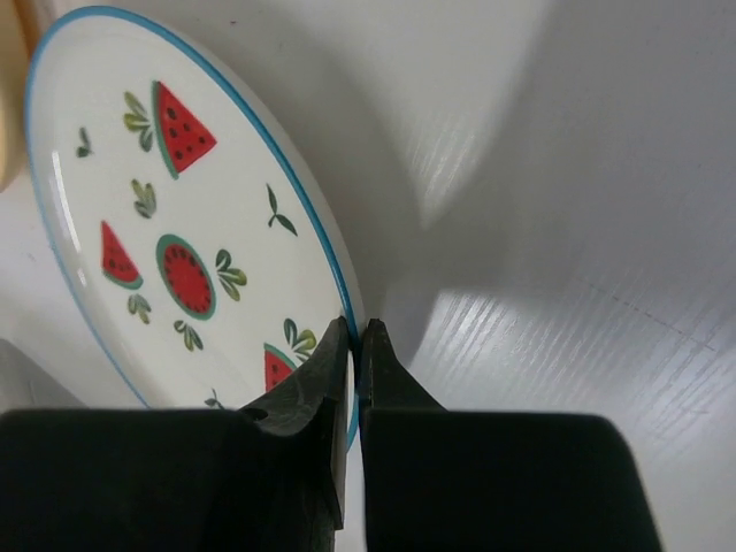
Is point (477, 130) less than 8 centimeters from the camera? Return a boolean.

false

